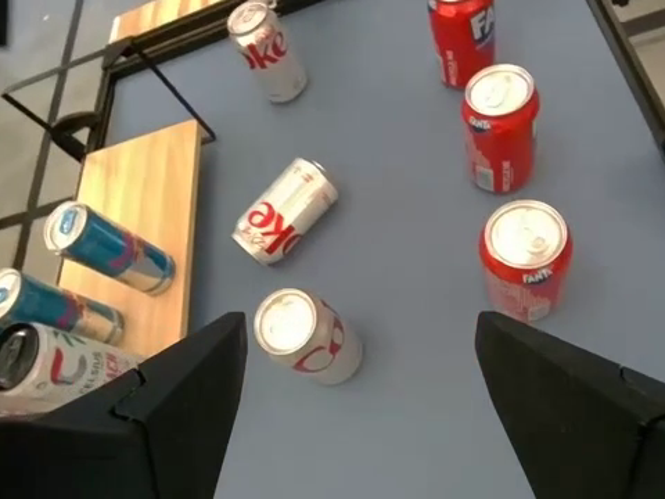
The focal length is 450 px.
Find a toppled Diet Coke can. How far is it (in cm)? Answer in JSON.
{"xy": [286, 209], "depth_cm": 47.7}
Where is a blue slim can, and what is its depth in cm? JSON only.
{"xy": [89, 240], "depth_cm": 41.1}
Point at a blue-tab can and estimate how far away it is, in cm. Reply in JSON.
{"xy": [18, 300], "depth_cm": 38.8}
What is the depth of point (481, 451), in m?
0.369
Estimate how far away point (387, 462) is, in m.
0.391
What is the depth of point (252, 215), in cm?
48.1
